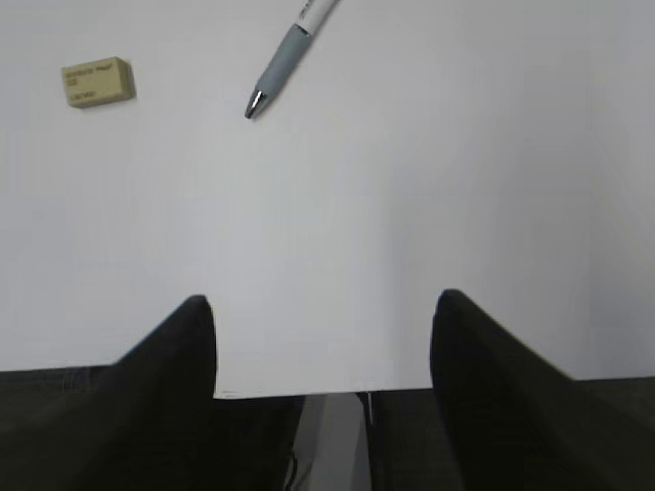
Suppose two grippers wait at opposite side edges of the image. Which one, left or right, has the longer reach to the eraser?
right

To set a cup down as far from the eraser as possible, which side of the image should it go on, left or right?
right

